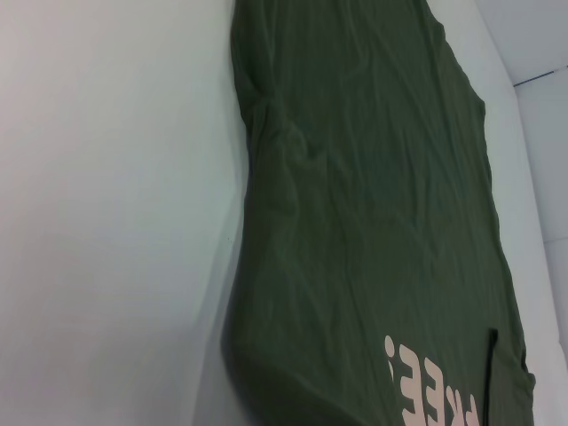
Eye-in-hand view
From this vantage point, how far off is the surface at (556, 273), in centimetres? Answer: Roughly 95.5 centimetres.
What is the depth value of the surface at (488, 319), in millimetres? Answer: Somewhere near 537 millimetres.
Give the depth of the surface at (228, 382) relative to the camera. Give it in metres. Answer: Approximately 0.212 metres.
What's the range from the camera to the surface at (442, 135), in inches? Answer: 22.6 inches.
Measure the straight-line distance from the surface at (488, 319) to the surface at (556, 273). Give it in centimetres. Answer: Best guess: 50.4 centimetres.
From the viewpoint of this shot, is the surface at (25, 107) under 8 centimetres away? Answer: Nope
